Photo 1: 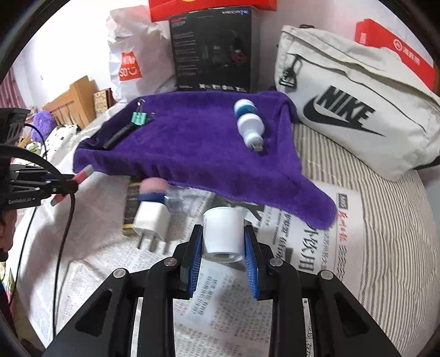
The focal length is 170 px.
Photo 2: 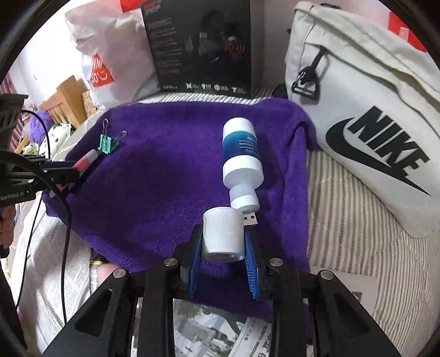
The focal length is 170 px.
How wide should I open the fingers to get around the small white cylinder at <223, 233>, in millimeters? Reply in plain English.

It's about 26 mm across.

